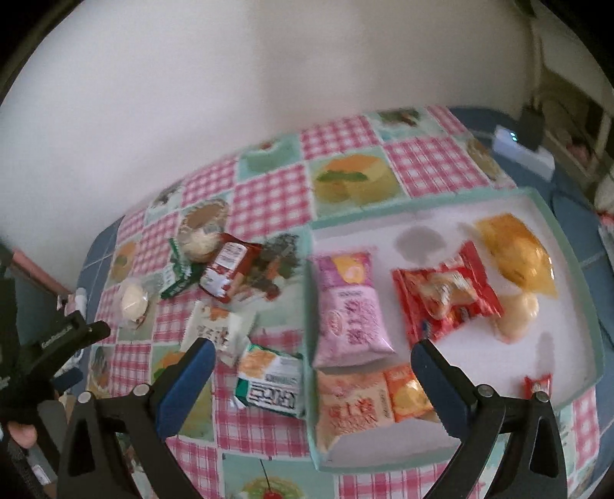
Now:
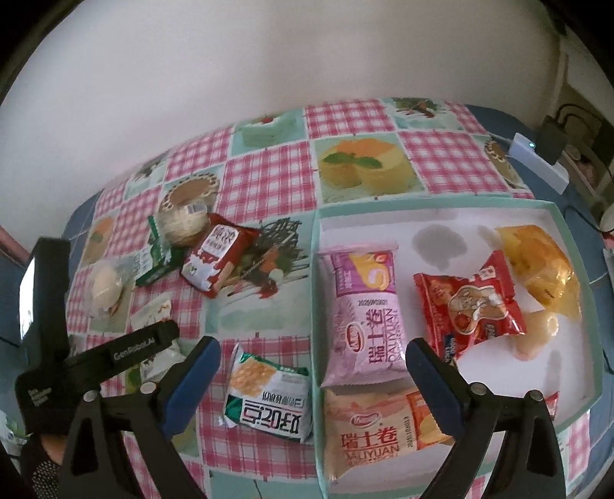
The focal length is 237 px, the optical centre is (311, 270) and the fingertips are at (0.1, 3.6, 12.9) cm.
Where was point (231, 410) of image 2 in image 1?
[240, 391]
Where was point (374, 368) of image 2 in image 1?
[355, 349]
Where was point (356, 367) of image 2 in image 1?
[339, 349]
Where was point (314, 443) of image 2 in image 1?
[306, 418]
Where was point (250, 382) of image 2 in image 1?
[255, 366]
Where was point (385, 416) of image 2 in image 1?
[362, 389]
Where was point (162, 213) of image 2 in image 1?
[181, 235]
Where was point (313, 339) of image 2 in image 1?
[305, 329]
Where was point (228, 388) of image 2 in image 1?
[238, 373]
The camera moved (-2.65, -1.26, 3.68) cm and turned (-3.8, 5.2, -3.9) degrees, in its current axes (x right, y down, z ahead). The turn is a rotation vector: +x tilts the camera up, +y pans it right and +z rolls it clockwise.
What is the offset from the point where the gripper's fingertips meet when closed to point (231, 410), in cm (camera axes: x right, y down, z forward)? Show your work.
Match in image 1: (240, 391)
Lens distortion: too large to triangulate
Estimated depth ~ 13.9 cm
Right of the camera ~ -5.6 cm
Down from the camera ~ 9.9 cm
Offset = (right, down, depth) - fingertips = (-5.6, 9.9, 13.9) - (0.1, 3.6, 12.9) = (-5.7, 6.3, 1.0) cm
Between the fingers? no
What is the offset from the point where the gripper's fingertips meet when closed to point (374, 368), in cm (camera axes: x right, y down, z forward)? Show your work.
Match in image 1: (355, 349)
Lens distortion: too large to triangulate
Estimated depth ~ 13.7 cm
Right of the camera ~ 4.0 cm
Down from the camera ~ 6.2 cm
Offset = (right, down, depth) - fingertips = (4.0, 6.2, 13.7) - (0.1, 3.6, 12.9) = (3.9, 2.6, 0.8) cm
Between the fingers? no
